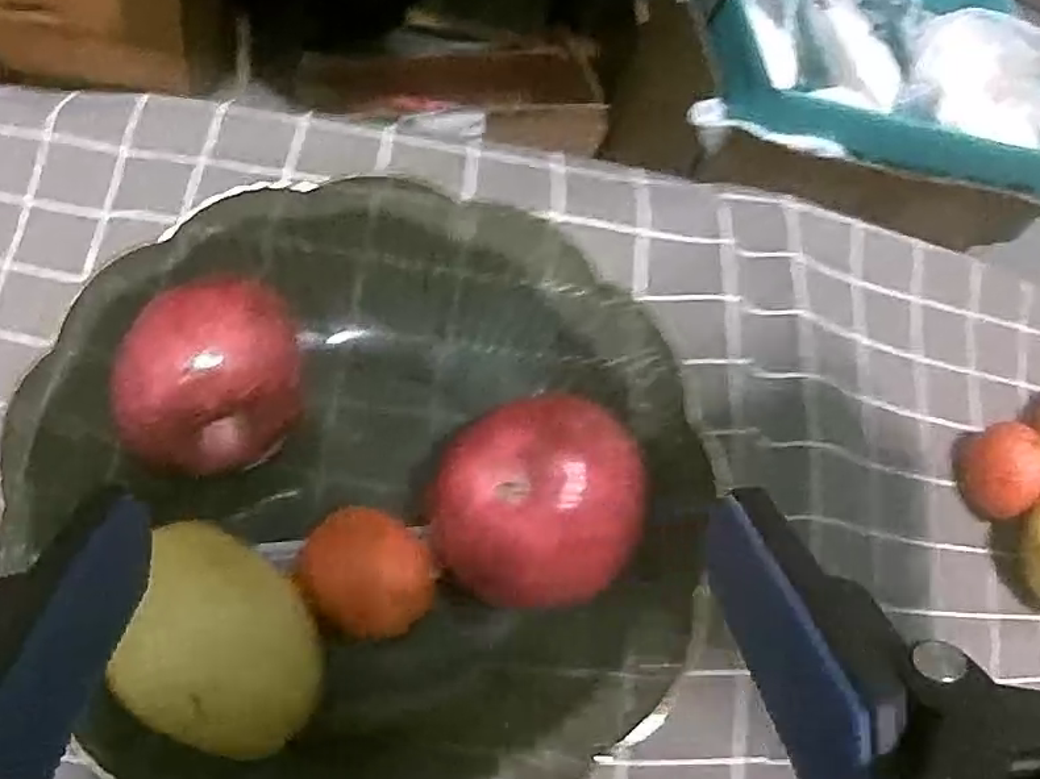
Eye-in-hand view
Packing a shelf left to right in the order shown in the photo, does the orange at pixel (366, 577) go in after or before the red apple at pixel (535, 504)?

Before.

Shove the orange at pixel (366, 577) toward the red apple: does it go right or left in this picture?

Right.

